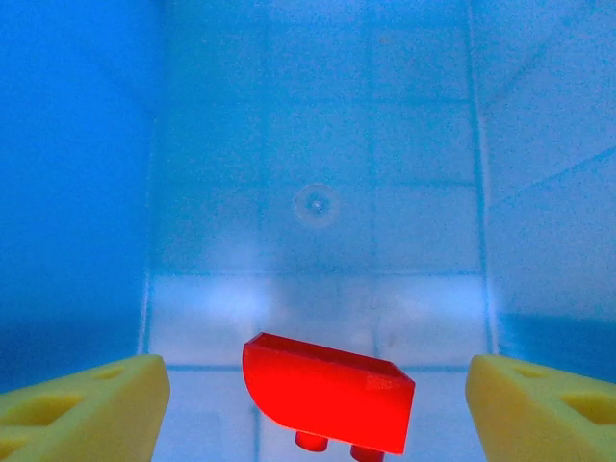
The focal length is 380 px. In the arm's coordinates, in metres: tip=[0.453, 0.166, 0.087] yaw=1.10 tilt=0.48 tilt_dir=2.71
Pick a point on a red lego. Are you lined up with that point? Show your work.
Red lego: at (327, 391)
Spot straight below the gripper: (317, 317)
Error right in the picture ~ 0.004 m
Error up in the picture ~ -0.012 m
Picture right, in the arm's axes = (cos(yaw), sin(yaw)) = (cos(1.10), sin(1.10)) = (0.454, 0.891)
Picture up, in the arm's axes = (-sin(yaw), cos(yaw)) = (-0.891, 0.454)
Move = error right * picture right + error up * picture up = 0.004 * (0.454, 0.891) + (-0.012) * (-0.891, 0.454) = (0.013, -0.002) m
Target = tip + move = (0.453, 0.166) + (0.013, -0.002) = (0.466, 0.164) m
Length of the move = sqrt(0.013**2 + (-0.002)**2) = 0.013 m
Lined up (within 0.02 m)? 0.013 < 0.02, so yes
